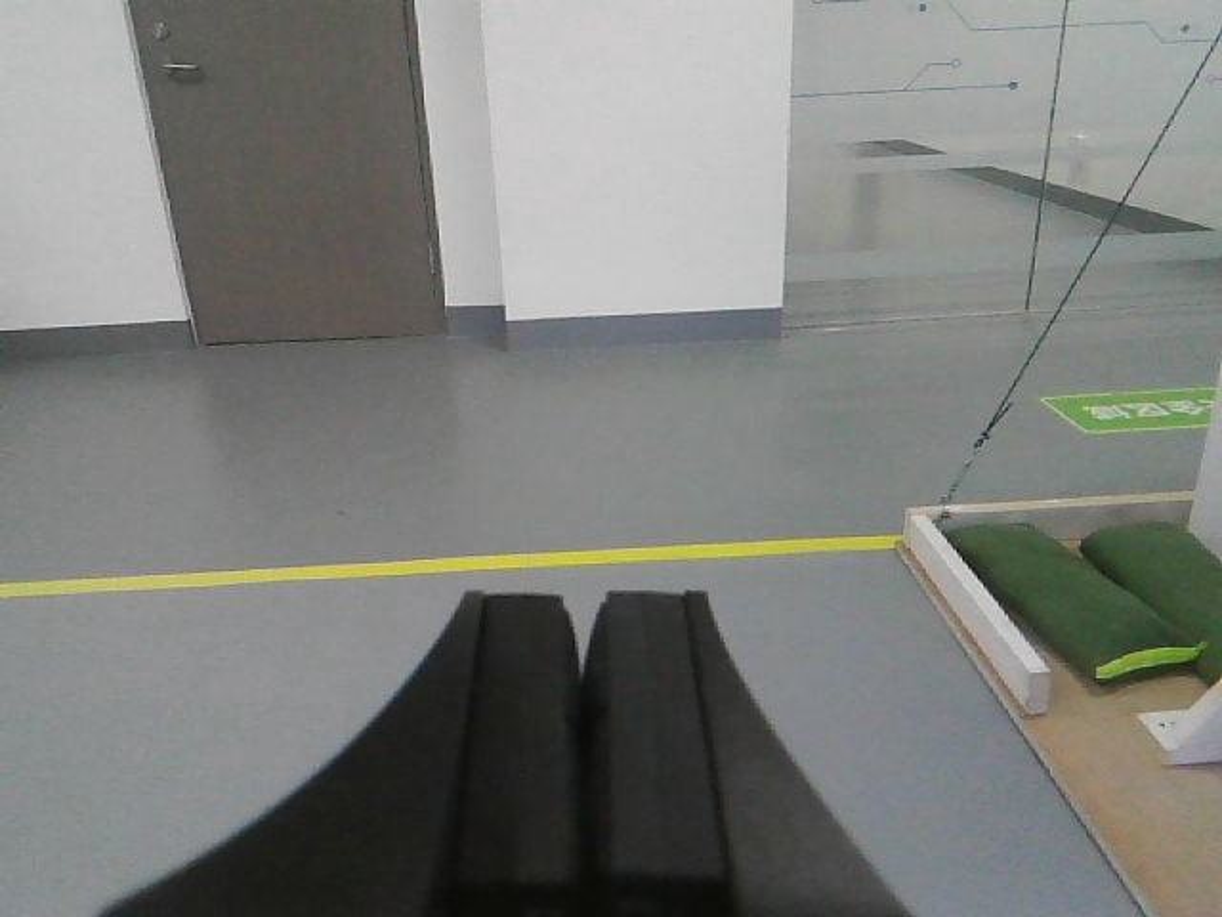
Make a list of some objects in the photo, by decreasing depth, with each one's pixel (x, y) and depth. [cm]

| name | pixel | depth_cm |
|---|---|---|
| gray door | [289, 132] | 319.3 |
| dark green bean bag | [1163, 564] | 163.7 |
| dark green bean bag | [1091, 621] | 148.8 |
| white plastic bracket | [1192, 736] | 129.0 |

